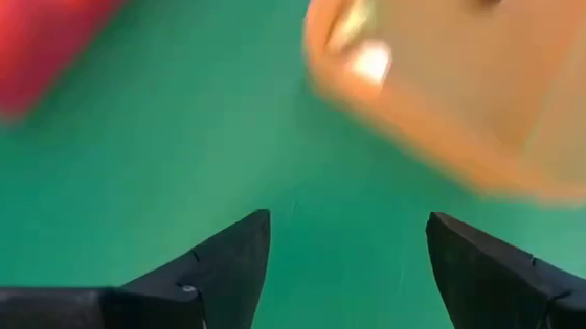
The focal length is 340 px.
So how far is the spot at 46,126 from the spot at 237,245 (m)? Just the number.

0.204

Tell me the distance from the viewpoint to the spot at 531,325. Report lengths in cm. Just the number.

5.8

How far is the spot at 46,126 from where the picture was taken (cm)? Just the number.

22.3

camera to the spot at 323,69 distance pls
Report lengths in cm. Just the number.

24.5

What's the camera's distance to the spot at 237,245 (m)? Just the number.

0.086

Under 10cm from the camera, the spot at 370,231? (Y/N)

N

